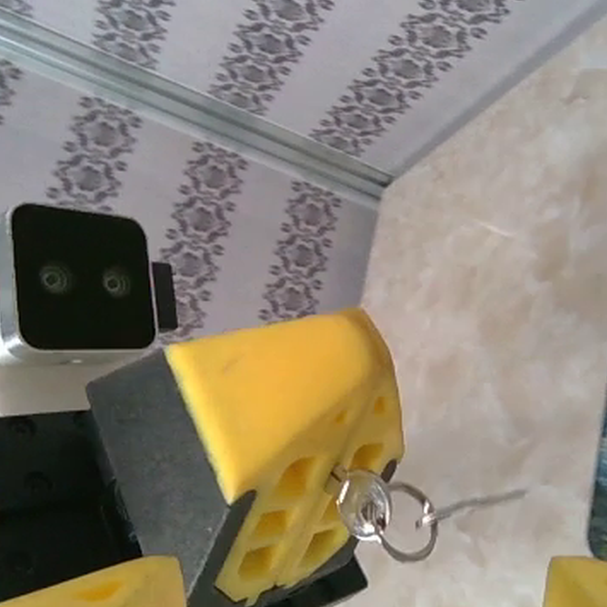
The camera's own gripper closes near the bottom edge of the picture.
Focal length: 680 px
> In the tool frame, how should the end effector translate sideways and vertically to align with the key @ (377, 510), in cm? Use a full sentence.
Move the gripper 0.3 cm to the right and 2.7 cm down.
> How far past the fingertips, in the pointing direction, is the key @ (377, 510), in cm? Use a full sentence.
Depth-wise, along the approach, the key @ (377, 510) lies in front of the fingers by 4.8 cm.
